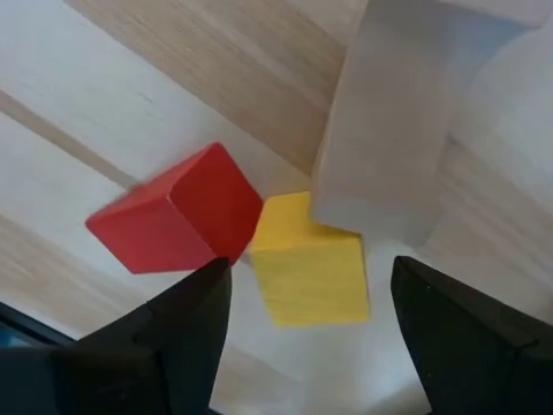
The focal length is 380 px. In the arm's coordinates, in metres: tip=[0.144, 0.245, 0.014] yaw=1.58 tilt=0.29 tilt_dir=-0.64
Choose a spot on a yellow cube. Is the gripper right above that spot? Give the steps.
Yellow cube: pixel (308, 273)
Going straight down, the gripper lands at: (314, 273)
Offset right in the picture: about -0.002 m
Offset up in the picture: about 0.005 m
Picture right, in the arm's axes = (cos(yaw), sin(yaw)) = (cos(1.58), sin(1.58)) = (-0.009, 1.000)
Picture up, in the arm's axes = (-sin(yaw), cos(yaw)) = (-1.000, -0.009)
Move = offset right * picture right + offset up * picture up = -0.002 * (-0.009, 1.000) + 0.005 * (-1.000, -0.009) = (-0.005, -0.002) m
Goal = tip + move = (0.144, 0.245) + (-0.005, -0.002) = (0.139, 0.243) m
Distance to move = sqrt((-0.005)^2 + (-0.002)^2) = 0.005 m
Lined up (within 0.02 m)? 0.005 < 0.02, so yes
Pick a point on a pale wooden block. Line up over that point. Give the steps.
Pale wooden block: pixel (395, 127)
Going straight down, the gripper lands at: (314, 273)
Offset right in the picture: about 0.016 m
Offset up in the picture: about 0.043 m
Picture right, in the arm's axes = (cos(yaw), sin(yaw)) = (cos(1.58), sin(1.58)) = (-0.009, 1.000)
Picture up, in the arm's axes = (-sin(yaw), cos(yaw)) = (-1.000, -0.009)
Move = offset right * picture right + offset up * picture up = 0.016 * (-0.009, 1.000) + 0.043 * (-1.000, -0.009) = (-0.043, 0.016) m
Goal = tip + move = (0.144, 0.245) + (-0.043, 0.016) = (0.101, 0.261) m
Distance to move = sqrt((-0.043)^2 + 0.016^2) = 0.046 m
Already lined up (within 0.02 m)? 0.046 >= 0.02, so no
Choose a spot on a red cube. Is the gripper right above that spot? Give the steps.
Red cube: pixel (176, 210)
Going straight down, the gripper lands at: (314, 273)
Offset right in the picture: about -0.038 m
Offset up in the picture: about 0.019 m
Picture right, in the arm's axes = (cos(yaw), sin(yaw)) = (cos(1.58), sin(1.58)) = (-0.009, 1.000)
Picture up, in the arm's axes = (-sin(yaw), cos(yaw)) = (-1.000, -0.009)
Move = offset right * picture right + offset up * picture up = -0.038 * (-0.009, 1.000) + 0.019 * (-1.000, -0.009) = (-0.019, -0.038) m
Goal = tip + move = (0.144, 0.245) + (-0.019, -0.038) = (0.125, 0.207) m
Distance to move = sqrt((-0.019)^2 + (-0.038)^2) = 0.042 m
Lined up (within 0.02 m)? 0.042 >= 0.02, so no
